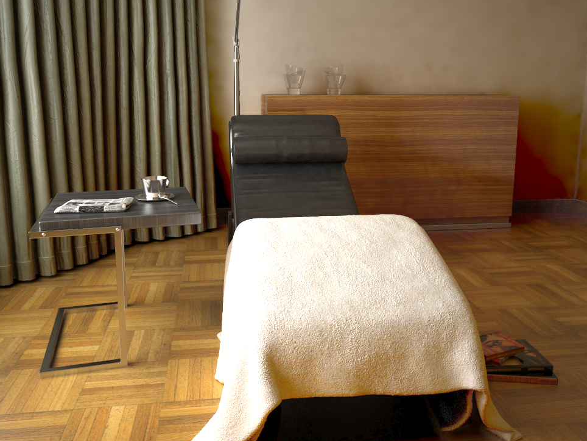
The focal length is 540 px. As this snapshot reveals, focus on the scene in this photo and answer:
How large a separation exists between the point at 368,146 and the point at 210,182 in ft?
3.46

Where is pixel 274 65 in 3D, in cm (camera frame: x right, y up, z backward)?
(-13, 107, -364)

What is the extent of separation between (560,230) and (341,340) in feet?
9.35

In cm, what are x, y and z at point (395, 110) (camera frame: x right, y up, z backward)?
(65, 70, -340)

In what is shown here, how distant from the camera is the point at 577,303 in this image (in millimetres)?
2446

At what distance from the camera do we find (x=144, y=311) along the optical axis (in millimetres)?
2329

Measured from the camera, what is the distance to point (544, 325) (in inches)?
87.6

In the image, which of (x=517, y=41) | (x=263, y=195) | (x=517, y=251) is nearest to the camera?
(x=263, y=195)

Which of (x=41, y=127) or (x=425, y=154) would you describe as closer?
(x=41, y=127)

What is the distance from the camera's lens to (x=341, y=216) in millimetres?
1835

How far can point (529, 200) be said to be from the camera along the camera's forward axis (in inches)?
164

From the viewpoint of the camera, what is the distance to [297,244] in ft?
5.32

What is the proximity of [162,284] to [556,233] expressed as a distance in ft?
8.38

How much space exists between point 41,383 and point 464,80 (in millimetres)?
3317

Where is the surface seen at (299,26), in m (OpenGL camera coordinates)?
(0.04, 1.33, -3.60)

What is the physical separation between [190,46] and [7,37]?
1136 millimetres

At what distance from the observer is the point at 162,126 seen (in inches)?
127

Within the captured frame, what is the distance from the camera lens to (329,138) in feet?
8.63

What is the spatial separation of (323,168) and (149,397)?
140cm

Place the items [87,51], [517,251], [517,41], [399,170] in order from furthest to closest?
[517,41]
[399,170]
[517,251]
[87,51]

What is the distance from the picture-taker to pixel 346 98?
3.33m

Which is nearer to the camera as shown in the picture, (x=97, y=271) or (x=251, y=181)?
(x=251, y=181)

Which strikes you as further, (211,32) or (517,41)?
(517,41)
